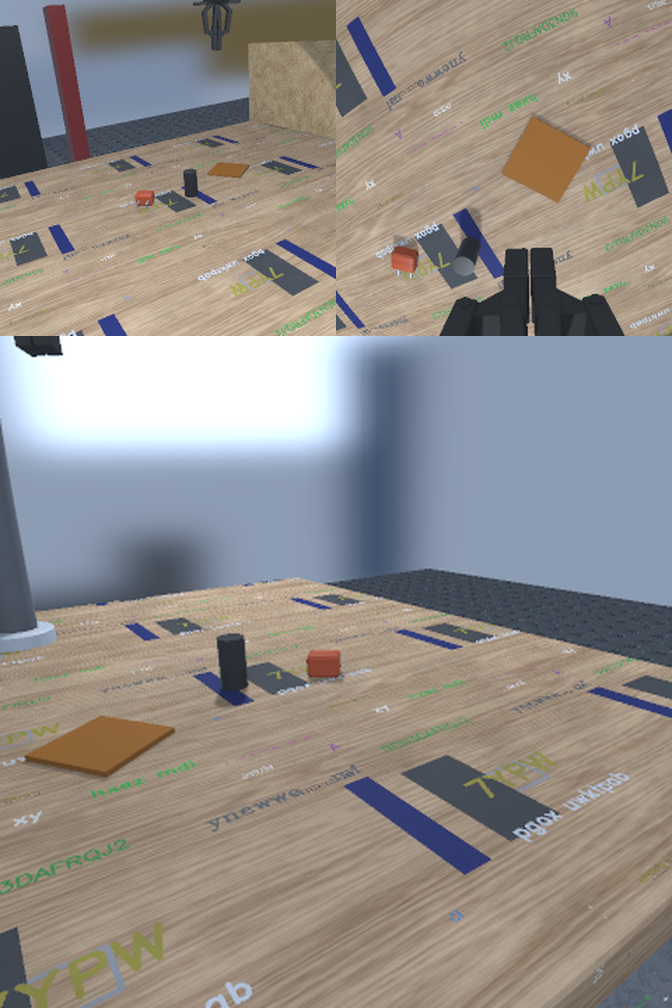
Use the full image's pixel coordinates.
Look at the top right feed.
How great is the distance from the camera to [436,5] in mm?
376

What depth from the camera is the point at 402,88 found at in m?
0.408

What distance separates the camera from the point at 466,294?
1.587 ft

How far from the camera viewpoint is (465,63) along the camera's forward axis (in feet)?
1.290

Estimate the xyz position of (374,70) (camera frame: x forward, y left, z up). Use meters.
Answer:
(0.405, 0.166, 0.126)

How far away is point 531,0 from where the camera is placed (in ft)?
1.198

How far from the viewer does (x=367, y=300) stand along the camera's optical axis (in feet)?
1.671

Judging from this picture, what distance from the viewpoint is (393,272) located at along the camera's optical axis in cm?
48.6

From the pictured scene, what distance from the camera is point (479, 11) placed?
0.374 m

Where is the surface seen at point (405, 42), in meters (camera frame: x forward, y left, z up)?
(0.392, 0.123, 0.156)

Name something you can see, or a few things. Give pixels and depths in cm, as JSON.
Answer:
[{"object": "tile", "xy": [545, 160], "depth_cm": 41.1}, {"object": "charger", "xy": [405, 259], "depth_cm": 44.9}, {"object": "cylinder", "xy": [466, 256], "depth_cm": 40.6}]
